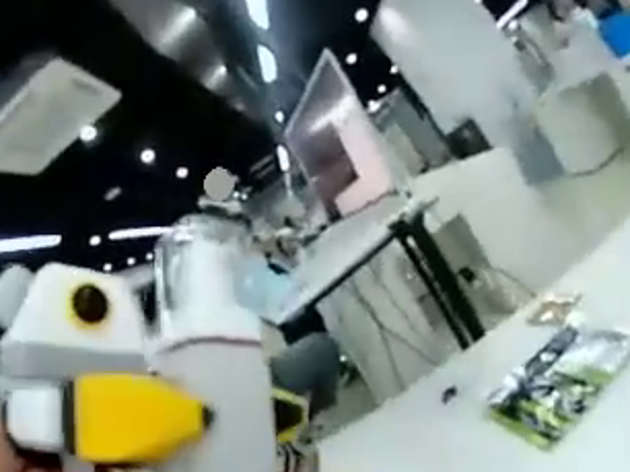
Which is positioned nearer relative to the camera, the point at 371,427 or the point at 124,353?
the point at 124,353

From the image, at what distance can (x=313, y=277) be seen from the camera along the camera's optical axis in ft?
2.036

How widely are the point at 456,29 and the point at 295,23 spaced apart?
1671mm

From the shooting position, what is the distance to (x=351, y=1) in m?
4.228

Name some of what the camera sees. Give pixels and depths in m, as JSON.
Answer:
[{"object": "packet", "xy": [563, 376], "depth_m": 0.342}]

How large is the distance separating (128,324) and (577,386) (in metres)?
0.362

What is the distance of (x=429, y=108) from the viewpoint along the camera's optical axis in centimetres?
457.1

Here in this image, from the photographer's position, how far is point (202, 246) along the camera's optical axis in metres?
0.132

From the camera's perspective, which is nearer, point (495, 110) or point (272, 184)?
point (495, 110)

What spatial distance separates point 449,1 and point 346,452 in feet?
15.840

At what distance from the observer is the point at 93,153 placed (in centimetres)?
379.1

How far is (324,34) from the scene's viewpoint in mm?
4559

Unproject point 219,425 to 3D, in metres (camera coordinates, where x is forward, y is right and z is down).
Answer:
(0.101, -0.024, 0.049)

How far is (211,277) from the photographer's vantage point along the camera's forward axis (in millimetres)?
125

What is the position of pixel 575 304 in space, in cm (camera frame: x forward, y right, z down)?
(43.8, 31.2, 6.5)

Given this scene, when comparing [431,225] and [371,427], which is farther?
[431,225]

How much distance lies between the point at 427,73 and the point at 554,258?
2.949m

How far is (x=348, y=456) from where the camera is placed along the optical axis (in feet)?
1.440
